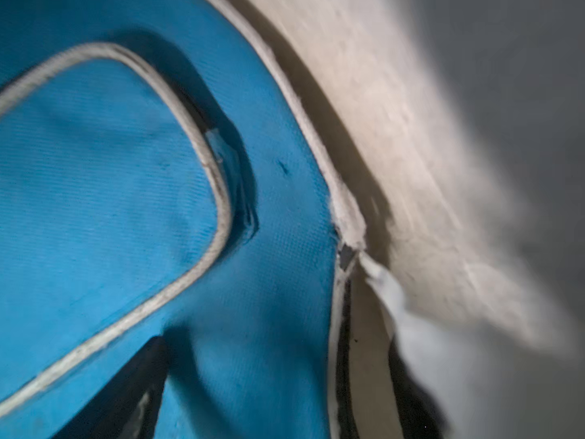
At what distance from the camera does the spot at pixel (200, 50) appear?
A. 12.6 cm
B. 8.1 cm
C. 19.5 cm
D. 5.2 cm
B

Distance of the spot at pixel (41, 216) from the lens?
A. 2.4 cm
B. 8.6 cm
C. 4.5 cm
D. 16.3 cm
B

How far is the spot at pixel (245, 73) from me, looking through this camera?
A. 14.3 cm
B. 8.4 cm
B

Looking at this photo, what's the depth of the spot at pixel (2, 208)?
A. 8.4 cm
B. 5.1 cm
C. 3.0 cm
A

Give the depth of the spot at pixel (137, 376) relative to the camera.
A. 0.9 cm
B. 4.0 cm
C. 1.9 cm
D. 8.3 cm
D

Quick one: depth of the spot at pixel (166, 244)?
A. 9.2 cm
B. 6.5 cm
A

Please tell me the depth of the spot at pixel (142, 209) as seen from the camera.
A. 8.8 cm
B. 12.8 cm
A

